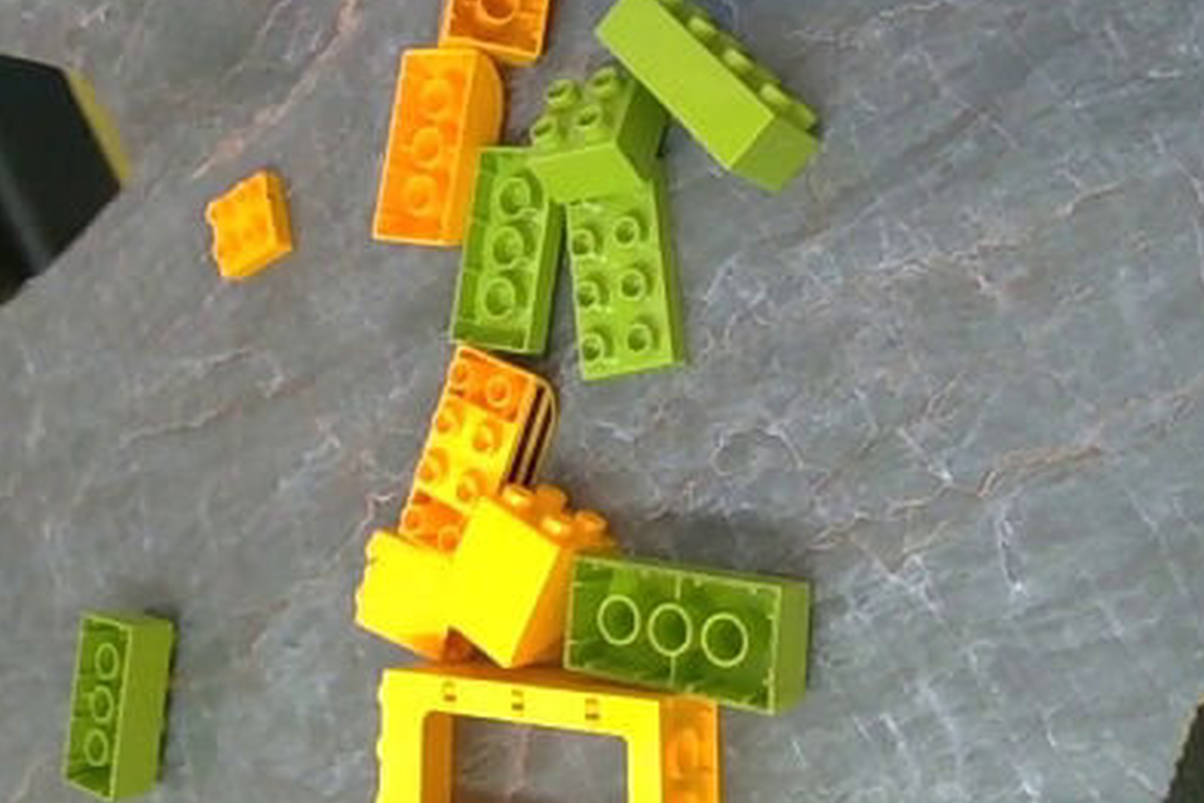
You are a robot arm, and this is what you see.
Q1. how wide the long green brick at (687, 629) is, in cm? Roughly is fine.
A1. That'd be about 3 cm.

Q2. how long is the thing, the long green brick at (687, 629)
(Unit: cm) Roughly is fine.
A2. around 7 cm

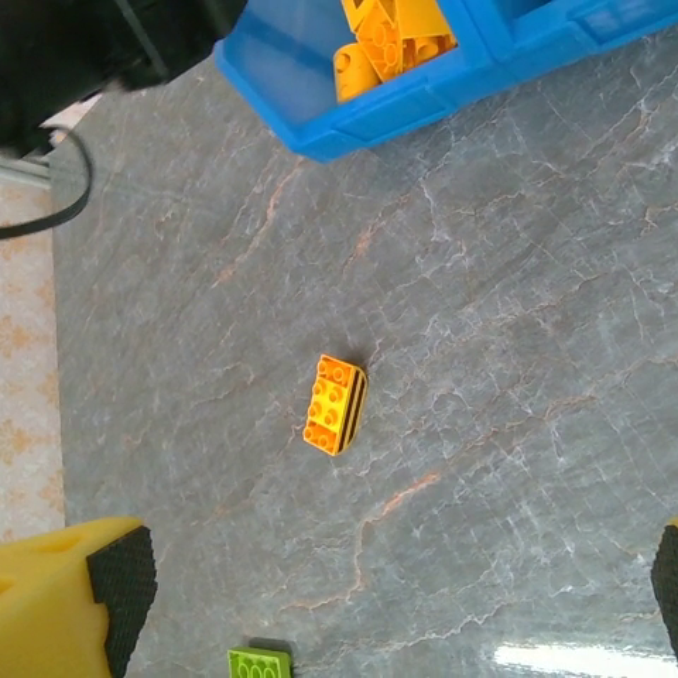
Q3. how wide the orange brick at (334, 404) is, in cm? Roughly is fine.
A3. That'd be about 4 cm.

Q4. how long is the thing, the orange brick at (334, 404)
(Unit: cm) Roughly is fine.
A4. around 6 cm

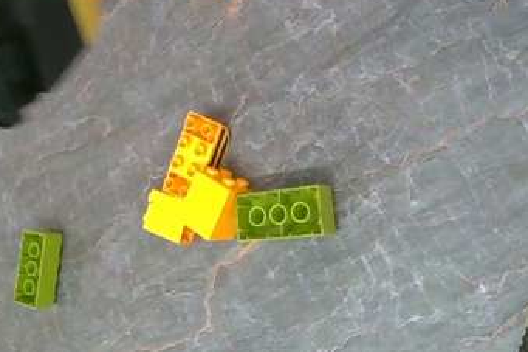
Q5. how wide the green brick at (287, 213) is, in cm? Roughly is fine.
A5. That'd be about 3 cm.

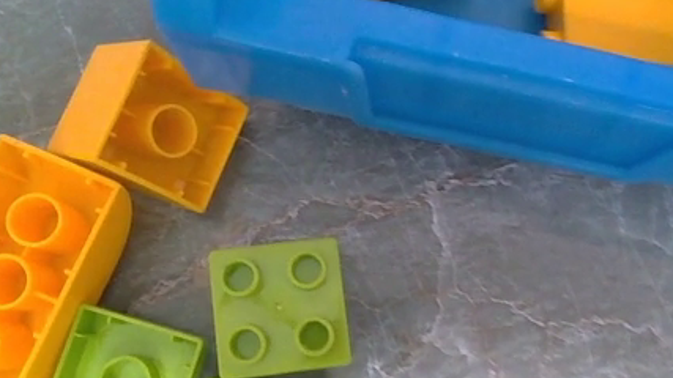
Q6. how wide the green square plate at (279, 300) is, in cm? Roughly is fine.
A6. That'd be about 3 cm.

